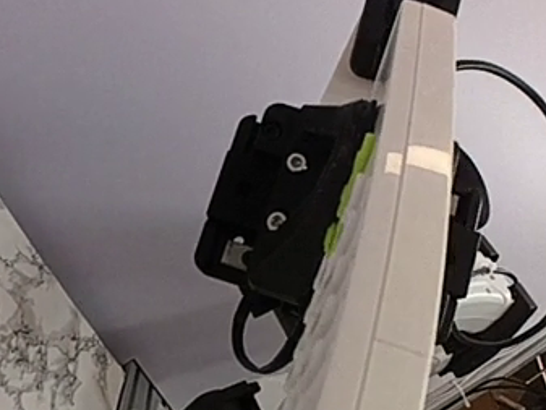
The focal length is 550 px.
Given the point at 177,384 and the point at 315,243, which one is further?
the point at 177,384

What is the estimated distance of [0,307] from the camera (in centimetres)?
44.9

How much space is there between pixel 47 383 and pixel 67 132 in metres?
0.31

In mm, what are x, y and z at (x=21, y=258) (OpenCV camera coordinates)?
(-272, 55, 549)

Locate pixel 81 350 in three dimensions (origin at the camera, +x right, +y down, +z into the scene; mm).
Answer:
(-207, 158, 555)

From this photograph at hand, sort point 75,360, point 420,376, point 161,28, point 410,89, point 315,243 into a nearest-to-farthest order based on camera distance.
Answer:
point 420,376 → point 410,89 → point 315,243 → point 75,360 → point 161,28

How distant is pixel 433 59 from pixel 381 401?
3.16 inches

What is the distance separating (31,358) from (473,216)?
15.82 inches

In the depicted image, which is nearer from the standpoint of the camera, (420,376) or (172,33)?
(420,376)

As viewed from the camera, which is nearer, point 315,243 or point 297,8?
point 315,243

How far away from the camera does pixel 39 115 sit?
612 millimetres

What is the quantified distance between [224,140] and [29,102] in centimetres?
24.1

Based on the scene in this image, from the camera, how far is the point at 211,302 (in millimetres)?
678

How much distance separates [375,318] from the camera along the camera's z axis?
75 mm

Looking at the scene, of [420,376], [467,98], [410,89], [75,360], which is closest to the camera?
[420,376]

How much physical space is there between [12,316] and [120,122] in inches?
10.65

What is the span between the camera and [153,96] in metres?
0.63

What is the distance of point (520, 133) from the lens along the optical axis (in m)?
0.70

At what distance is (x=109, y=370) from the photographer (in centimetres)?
59.8

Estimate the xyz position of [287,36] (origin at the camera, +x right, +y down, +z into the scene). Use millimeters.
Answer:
(20, -202, 639)

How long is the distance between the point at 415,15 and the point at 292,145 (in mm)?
69

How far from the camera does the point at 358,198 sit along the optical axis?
0.10 meters

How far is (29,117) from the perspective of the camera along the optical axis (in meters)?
0.61
